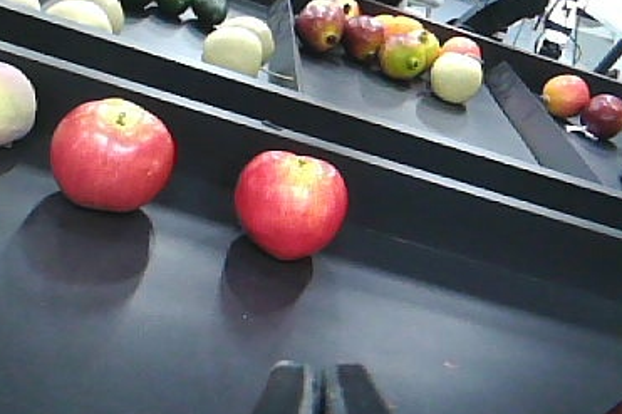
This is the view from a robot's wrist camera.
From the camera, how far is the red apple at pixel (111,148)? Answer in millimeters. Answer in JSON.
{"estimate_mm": 661}
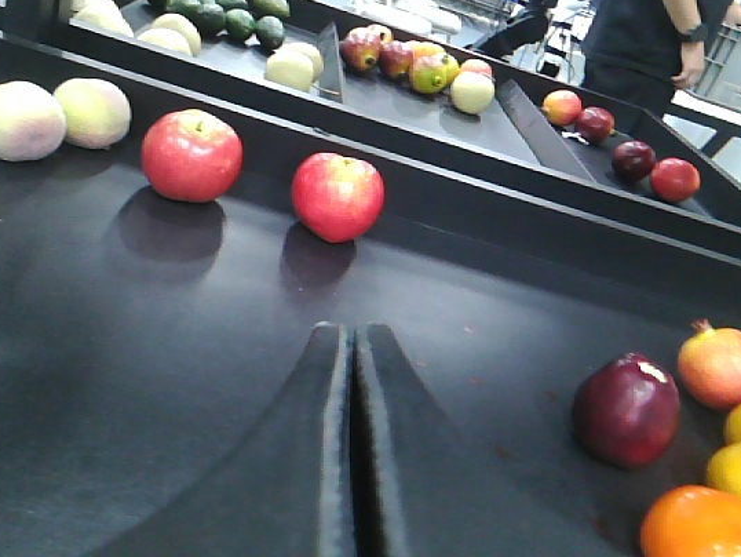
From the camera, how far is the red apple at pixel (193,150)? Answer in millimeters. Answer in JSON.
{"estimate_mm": 663}
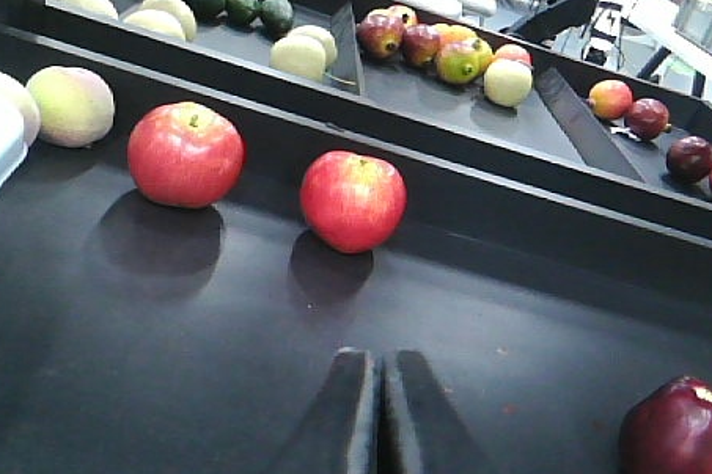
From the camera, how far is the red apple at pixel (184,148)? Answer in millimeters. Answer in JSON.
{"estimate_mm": 660}
